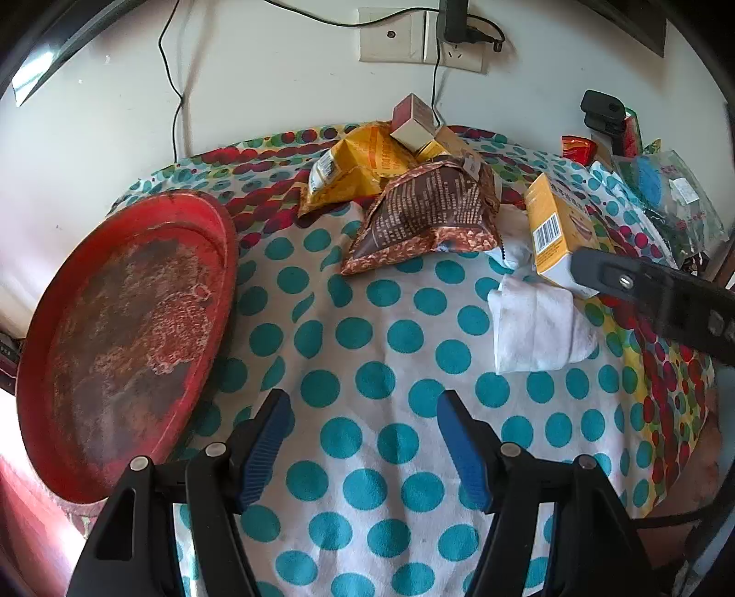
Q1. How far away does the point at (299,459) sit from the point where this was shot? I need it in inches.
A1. 5.7 in, roughly.

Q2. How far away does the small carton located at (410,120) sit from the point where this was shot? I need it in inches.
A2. 7.5 in, roughly.

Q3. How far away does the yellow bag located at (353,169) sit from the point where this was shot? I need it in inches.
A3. 9.1 in, roughly.

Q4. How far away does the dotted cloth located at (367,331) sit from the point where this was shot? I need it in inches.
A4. 7.3 in, roughly.

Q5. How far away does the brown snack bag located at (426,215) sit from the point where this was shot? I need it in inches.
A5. 6.8 in, roughly.

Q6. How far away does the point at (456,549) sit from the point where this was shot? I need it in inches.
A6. 4.4 in, roughly.

